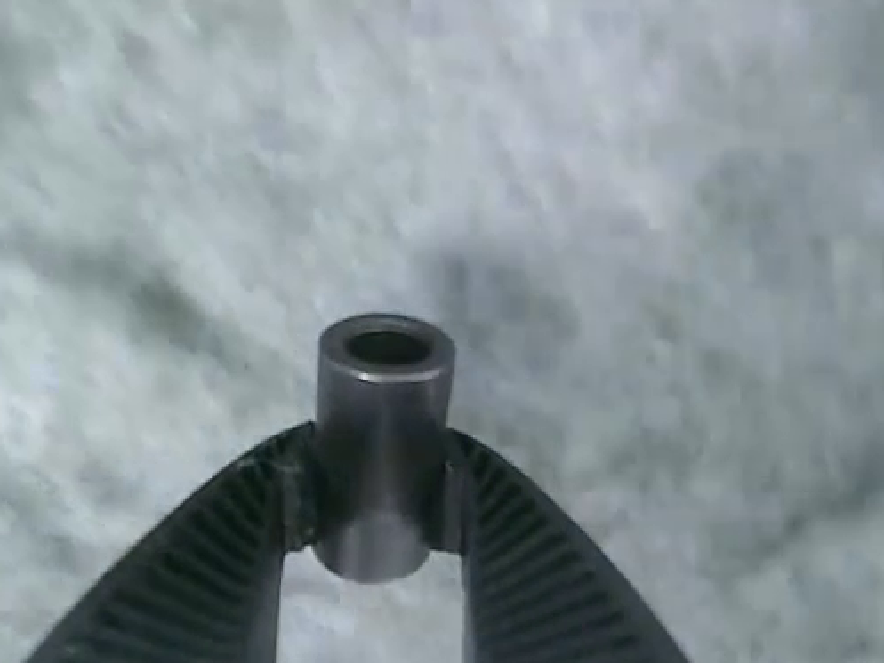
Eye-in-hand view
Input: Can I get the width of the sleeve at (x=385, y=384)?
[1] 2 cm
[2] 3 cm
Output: 1
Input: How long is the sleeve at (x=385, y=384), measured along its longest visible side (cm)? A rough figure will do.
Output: 4 cm
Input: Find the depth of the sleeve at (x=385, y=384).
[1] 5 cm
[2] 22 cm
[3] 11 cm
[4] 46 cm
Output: 3
